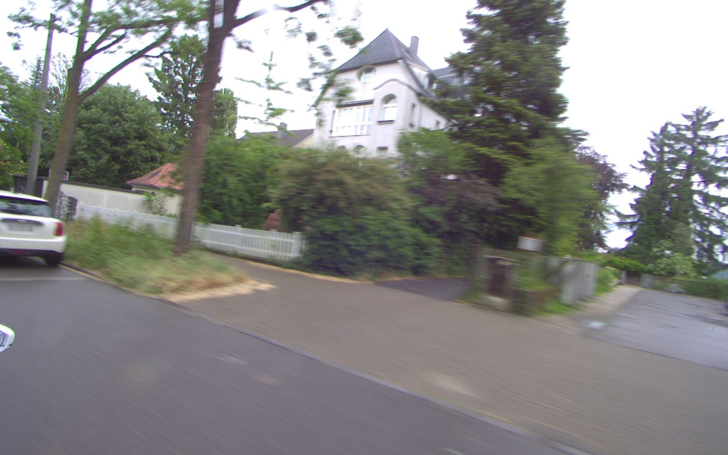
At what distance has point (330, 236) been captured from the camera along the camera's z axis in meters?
10.3

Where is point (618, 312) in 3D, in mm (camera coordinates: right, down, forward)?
(8031, 2286, 11891)

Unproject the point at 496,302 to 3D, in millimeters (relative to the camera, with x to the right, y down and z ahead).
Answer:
(2951, 1391, 8408)

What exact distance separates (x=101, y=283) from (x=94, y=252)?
6.10ft

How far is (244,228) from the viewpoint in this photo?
13319mm

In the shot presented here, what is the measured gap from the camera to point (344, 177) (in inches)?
401

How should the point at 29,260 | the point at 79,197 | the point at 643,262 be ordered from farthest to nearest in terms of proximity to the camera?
the point at 643,262, the point at 79,197, the point at 29,260

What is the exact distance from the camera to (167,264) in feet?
25.1

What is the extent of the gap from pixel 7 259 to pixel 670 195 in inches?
1909

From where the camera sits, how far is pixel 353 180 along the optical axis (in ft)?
35.1

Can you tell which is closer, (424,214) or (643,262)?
(424,214)

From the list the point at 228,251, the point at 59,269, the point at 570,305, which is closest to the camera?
the point at 59,269

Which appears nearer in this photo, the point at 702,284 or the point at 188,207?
the point at 188,207

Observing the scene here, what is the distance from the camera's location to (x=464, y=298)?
29.3 ft

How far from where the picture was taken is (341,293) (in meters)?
8.28

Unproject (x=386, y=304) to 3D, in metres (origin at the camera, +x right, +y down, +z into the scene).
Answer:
(0.43, 1.31, 7.63)

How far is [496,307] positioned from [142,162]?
3627 centimetres

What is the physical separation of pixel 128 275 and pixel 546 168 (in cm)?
1017

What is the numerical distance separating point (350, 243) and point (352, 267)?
26.7 inches

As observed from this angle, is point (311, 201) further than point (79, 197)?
No

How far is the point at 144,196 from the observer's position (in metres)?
24.1

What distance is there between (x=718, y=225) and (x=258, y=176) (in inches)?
1707

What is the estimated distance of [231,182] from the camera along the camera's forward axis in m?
12.6
